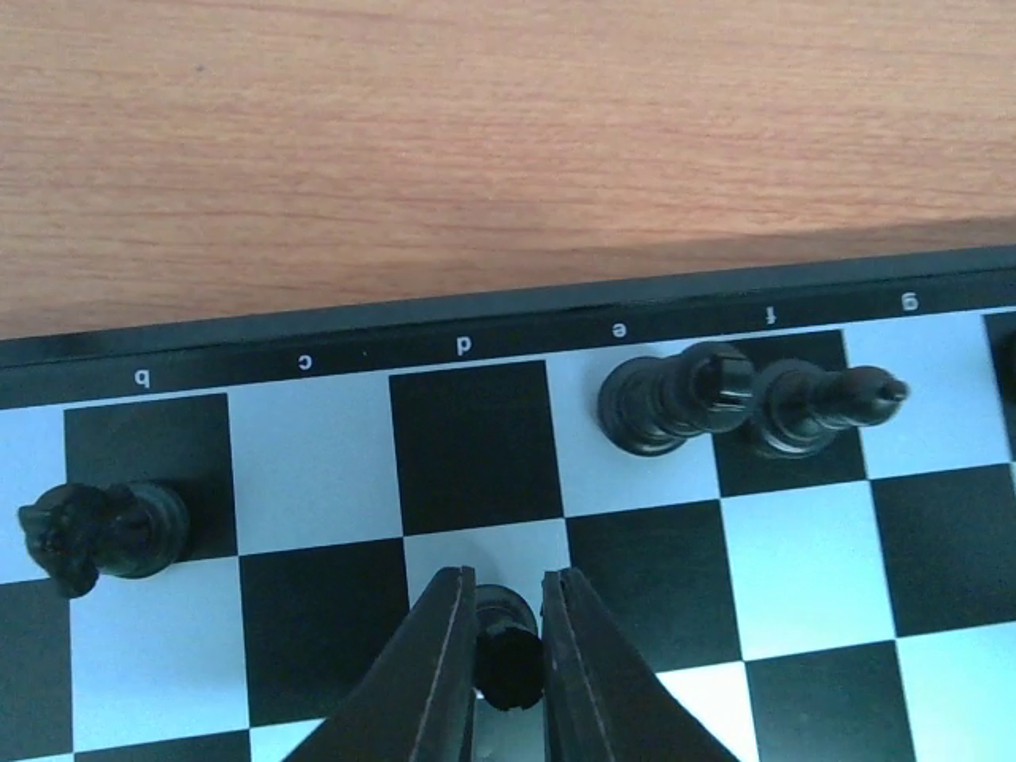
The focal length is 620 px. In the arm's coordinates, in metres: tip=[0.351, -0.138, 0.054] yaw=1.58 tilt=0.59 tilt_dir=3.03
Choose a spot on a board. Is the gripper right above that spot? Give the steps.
Board: at (819, 602)
Where the gripper would land: (511, 610)
Offset right in the picture: about 0.063 m
Offset up in the picture: about -0.006 m
Picture right, in the arm's axes = (cos(yaw), sin(yaw)) = (cos(1.58), sin(1.58)) = (-0.009, 1.000)
Picture up, in the arm's axes = (-sin(yaw), cos(yaw)) = (-1.000, -0.009)
Move = offset right * picture right + offset up * picture up = 0.063 * (-0.009, 1.000) + (-0.006) * (-1.000, -0.009) = (0.005, 0.063) m
New position = tip + move = (0.351, -0.138) + (0.005, 0.063) = (0.356, -0.075) m
Distance to move = sqrt(0.005^2 + 0.063^2) = 0.063 m
Lined up (within 0.02 m)? 0.063 >= 0.02, so no
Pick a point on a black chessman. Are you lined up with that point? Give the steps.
Black chessman: at (124, 531)
Where the gripper would land: (511, 610)
Offset right in the picture: about -0.064 m
Offset up in the picture: about 0.011 m
Picture right, in the arm's axes = (cos(yaw), sin(yaw)) = (cos(1.58), sin(1.58)) = (-0.009, 1.000)
Picture up, in the arm's axes = (-sin(yaw), cos(yaw)) = (-1.000, -0.009)
Move = offset right * picture right + offset up * picture up = -0.064 * (-0.009, 1.000) + 0.011 * (-1.000, -0.009) = (-0.010, -0.064) m
New position = tip + move = (0.351, -0.138) + (-0.010, -0.064) = (0.341, -0.202) m
Distance to move = sqrt((-0.010)^2 + (-0.064)^2) = 0.065 m
Lined up (within 0.02 m)? 0.065 >= 0.02, so no
